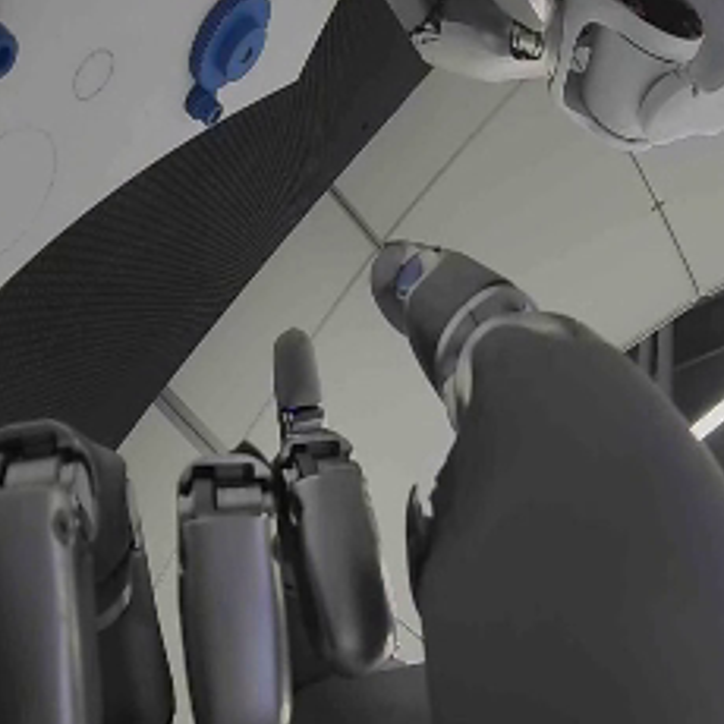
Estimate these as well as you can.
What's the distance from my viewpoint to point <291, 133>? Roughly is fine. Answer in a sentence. The estimated depth of point <291, 133> from the camera is 55 centimeters.
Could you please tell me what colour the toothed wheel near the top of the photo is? The toothed wheel is blue.
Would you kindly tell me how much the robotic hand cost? I'm sorry, but I can't tell the price of the robotic hand from a photo.
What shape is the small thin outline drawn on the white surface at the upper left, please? The small outline looks like an oval.
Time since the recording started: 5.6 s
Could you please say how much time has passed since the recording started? 5.6 seconds
